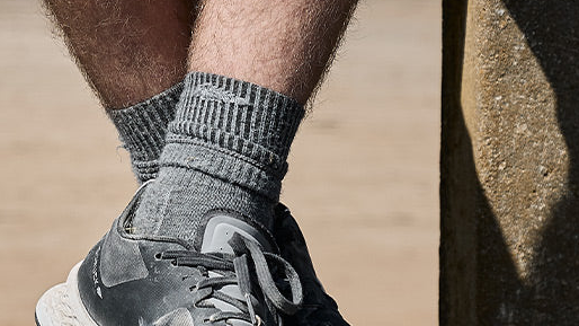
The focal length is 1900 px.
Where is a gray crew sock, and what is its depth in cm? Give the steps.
Location: (219, 158)
Edges: (157, 238), (272, 90)
Apparent span = sqrt((272 - 157)^2 + (238 - 90)^2) = 187 px
Real span ≈ 13.4 cm
Distance = focal length * real span / apparent span = 1900 * 13.4 / 187 = 136.1 cm
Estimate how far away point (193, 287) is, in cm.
133.5
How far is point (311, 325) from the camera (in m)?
1.398
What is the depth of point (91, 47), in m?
1.458
